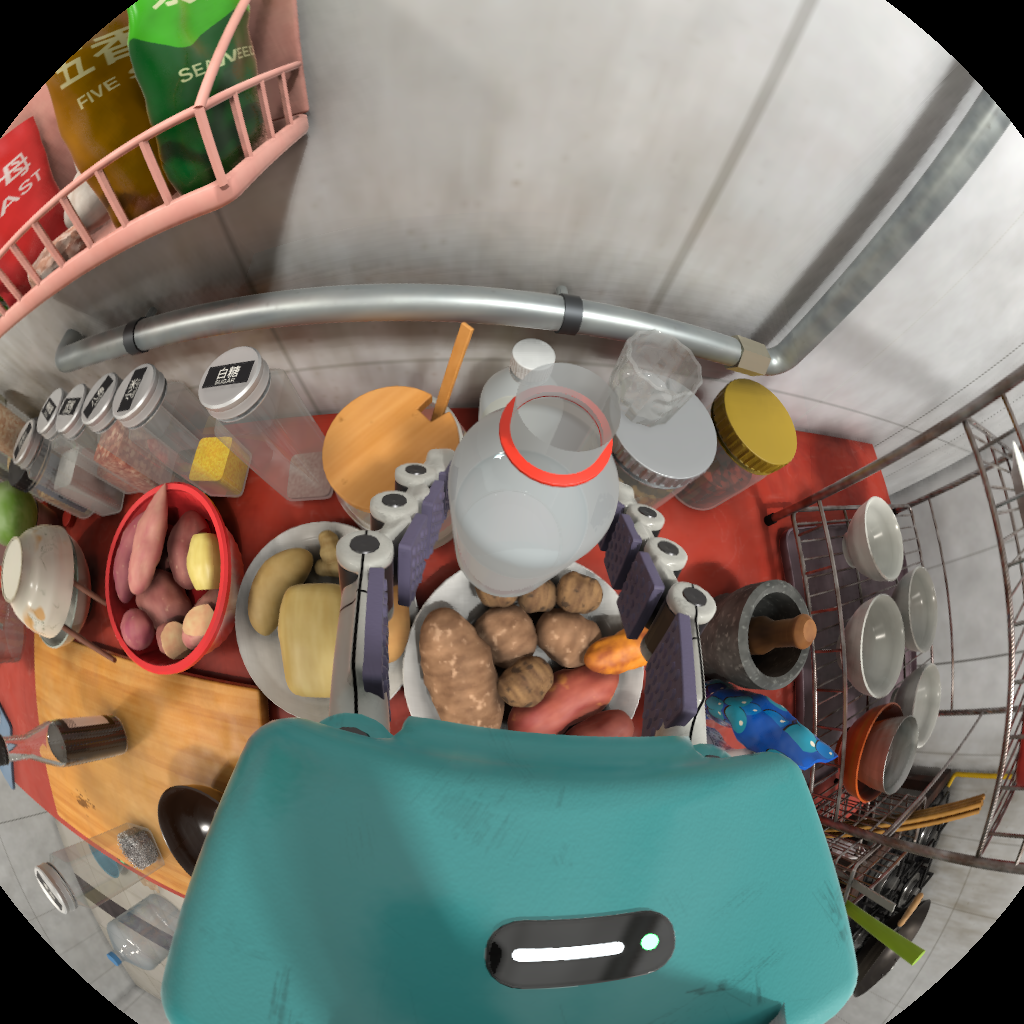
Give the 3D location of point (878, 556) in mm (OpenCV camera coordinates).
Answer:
(452, 55, 315)

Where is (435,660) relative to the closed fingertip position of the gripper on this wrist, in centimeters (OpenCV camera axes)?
(-6.1, 10.7, 10.4)

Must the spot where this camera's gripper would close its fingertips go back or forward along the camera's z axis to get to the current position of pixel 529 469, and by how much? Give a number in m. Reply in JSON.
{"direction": "back", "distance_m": 0.050}

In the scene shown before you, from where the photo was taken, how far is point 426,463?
142 mm

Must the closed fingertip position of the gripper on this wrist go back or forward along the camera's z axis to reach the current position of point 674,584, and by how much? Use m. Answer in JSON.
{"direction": "back", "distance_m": 0.049}

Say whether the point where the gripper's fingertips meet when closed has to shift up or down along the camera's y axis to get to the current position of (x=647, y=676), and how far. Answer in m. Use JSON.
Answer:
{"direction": "down", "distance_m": 0.048}

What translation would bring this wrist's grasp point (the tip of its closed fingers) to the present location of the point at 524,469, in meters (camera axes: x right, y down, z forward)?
(-0.003, -0.009, -0.050)

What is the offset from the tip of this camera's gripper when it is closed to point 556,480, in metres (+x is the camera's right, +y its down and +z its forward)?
(0.005, -0.006, -0.050)

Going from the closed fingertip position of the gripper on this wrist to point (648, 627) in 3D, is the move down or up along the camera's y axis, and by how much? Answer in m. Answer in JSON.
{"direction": "down", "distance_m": 0.039}

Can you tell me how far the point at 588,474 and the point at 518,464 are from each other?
0.02 m

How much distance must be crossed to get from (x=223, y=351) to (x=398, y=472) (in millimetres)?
272

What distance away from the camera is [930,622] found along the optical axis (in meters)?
0.27

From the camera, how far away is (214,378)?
7.04 inches

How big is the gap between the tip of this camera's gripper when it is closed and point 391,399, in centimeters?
15.4

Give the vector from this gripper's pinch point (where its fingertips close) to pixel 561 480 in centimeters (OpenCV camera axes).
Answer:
(0.7, -0.6, -4.9)

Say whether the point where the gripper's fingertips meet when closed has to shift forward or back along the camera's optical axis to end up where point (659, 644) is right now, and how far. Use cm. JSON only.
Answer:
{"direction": "back", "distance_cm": 5.6}

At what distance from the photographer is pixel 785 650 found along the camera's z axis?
0.28 metres

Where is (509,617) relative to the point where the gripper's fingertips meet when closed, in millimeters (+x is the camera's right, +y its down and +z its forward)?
(-8, 82, 135)

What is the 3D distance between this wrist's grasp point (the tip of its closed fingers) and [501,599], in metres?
0.15
